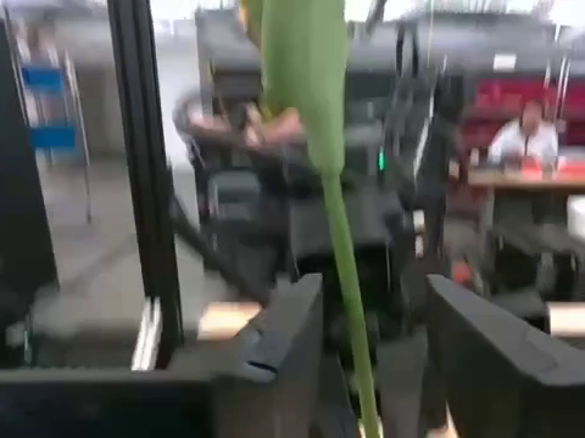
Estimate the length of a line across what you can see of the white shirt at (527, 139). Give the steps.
True span ≈ 52.8 cm
Endpoints: (493, 141), (557, 138)
Span in pixels = √((557 − 493)² + (141 − 138)²) = 64 px
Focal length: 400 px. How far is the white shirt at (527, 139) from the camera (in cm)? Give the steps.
Depth = focal length × true span ÷ span in pixels = 400 × 52.8 ÷ 64 = 330.0 cm
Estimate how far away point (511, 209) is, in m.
3.191
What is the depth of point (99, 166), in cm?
410.9
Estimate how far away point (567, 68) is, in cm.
397.8
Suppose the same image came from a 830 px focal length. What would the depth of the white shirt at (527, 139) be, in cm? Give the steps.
Depth = focal length × true span ÷ span in pixels = 830 × 52.8 ÷ 64 = 684.8 cm
